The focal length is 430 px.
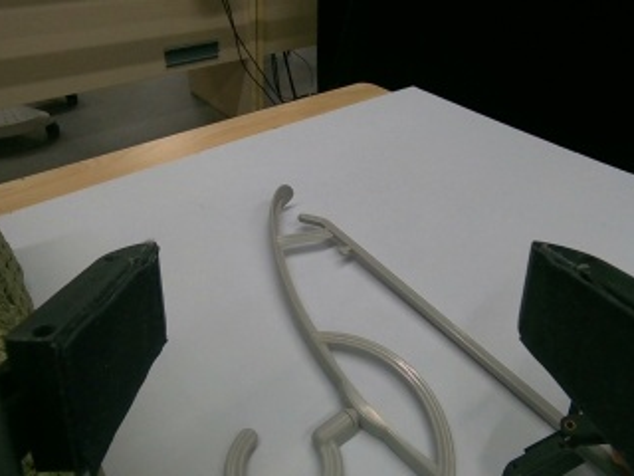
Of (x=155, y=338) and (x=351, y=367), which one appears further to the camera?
(x=351, y=367)

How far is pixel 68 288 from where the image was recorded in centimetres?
7.7

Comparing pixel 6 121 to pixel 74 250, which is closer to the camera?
pixel 74 250

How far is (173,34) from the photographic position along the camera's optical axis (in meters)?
1.418

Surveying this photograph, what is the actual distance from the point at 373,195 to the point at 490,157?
0.179m

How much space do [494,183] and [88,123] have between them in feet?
5.938

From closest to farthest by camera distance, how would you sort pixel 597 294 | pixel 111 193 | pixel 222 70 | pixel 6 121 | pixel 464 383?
pixel 597 294
pixel 464 383
pixel 111 193
pixel 6 121
pixel 222 70

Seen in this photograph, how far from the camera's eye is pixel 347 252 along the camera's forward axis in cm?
37.7

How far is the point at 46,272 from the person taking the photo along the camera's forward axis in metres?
0.335

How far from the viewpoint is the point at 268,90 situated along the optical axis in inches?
71.73

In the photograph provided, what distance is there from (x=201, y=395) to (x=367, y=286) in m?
0.154

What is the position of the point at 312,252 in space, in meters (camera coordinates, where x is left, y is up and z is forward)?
(0.005, -0.013, 0.379)

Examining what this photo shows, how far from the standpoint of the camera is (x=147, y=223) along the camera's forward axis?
393mm

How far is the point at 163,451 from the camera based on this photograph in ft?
0.785

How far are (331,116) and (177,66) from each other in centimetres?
111.4

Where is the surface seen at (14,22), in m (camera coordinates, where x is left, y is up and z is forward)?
(0.811, 0.578, 1.109)

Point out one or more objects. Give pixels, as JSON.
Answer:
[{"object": "hanger", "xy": [343, 348]}]

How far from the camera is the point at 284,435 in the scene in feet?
0.829
